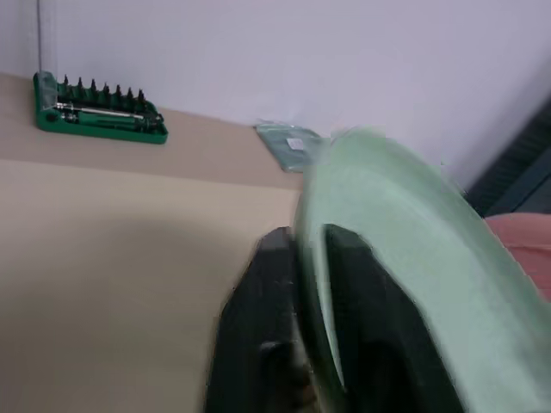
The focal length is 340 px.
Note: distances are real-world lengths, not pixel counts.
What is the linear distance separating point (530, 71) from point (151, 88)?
3.178 ft

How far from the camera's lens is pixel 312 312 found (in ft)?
0.244

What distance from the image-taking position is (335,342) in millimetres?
71

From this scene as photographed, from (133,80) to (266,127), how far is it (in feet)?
0.805

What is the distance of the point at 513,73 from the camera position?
0.875 m

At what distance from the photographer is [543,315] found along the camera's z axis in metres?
0.194

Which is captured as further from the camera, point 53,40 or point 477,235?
point 53,40

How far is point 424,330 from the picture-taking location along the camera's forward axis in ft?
0.204

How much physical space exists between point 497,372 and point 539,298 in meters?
0.061

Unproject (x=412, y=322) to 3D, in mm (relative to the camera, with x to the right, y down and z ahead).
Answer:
(26, 21, 63)

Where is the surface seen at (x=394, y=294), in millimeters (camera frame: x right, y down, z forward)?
(24, 17, 67)

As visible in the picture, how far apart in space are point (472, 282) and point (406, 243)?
0.055 meters

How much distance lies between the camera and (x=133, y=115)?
1.494 feet

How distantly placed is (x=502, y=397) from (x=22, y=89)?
56.6 centimetres

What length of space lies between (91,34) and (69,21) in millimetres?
28

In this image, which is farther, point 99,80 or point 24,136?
point 99,80

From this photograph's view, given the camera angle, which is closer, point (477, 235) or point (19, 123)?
point (477, 235)

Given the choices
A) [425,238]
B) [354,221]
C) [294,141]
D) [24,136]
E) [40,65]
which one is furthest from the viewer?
[294,141]

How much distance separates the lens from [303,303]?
2.99 inches

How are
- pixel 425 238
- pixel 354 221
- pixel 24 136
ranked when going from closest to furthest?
pixel 354 221, pixel 425 238, pixel 24 136

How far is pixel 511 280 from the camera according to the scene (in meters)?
0.205

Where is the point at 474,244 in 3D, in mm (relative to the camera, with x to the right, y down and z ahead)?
(125, 23, 211)

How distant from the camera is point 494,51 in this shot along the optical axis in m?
0.802
